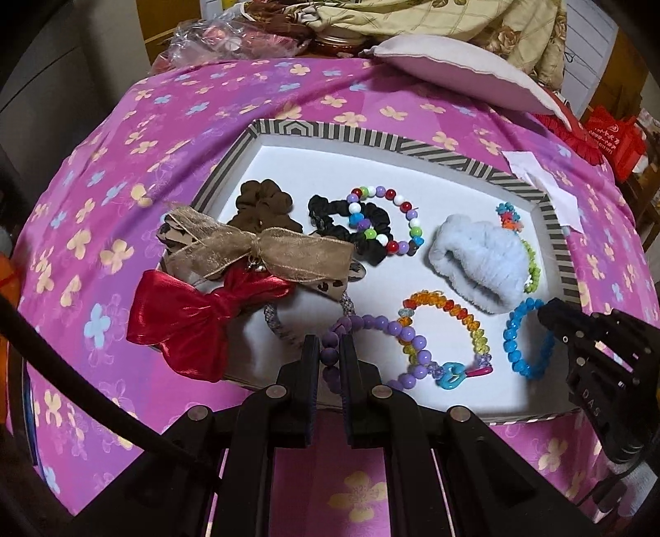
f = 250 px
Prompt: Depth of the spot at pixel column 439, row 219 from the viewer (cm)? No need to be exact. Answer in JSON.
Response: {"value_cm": 21}

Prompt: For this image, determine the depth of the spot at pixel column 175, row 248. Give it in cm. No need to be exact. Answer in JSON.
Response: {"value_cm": 13}

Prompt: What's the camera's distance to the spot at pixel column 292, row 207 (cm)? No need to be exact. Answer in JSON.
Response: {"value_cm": 21}

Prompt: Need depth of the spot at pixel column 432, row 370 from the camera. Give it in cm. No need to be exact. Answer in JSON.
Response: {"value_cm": 15}

